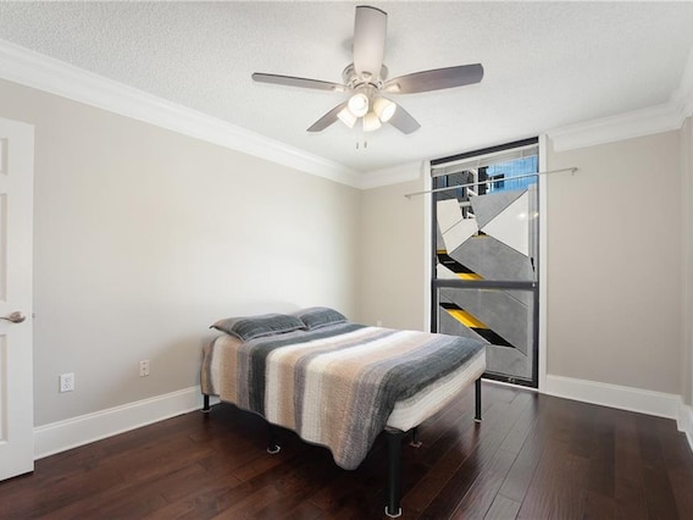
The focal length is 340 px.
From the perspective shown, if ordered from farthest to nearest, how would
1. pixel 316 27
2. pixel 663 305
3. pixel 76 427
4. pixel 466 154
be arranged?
pixel 466 154 → pixel 663 305 → pixel 76 427 → pixel 316 27

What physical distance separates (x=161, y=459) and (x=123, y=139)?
2.25 m

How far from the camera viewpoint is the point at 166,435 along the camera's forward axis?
2430 millimetres

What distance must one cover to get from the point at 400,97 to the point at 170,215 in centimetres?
207

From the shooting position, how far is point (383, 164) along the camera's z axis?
4284 mm

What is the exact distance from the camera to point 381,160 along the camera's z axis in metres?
4.14

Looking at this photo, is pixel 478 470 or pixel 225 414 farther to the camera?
pixel 225 414

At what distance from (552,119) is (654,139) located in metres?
0.82

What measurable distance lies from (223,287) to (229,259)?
0.27m

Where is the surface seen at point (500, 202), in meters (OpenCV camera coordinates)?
(1.68, -0.63, 3.71)

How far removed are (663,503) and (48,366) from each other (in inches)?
141

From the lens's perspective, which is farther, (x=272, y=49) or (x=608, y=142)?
(x=608, y=142)

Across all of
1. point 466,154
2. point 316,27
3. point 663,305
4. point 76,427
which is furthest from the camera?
point 466,154

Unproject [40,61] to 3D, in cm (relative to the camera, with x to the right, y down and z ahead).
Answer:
(-192, -125, 212)

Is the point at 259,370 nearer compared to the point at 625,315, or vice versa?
the point at 259,370

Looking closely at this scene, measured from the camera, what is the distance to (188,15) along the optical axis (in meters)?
1.79

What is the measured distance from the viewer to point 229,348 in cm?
260

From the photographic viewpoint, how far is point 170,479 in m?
1.91

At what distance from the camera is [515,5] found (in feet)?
5.58

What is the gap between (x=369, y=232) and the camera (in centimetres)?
469

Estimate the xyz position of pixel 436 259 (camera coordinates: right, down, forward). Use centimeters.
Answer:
(110, -1, 416)

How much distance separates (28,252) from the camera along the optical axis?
1992 millimetres

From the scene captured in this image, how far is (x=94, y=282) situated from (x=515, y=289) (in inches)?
148
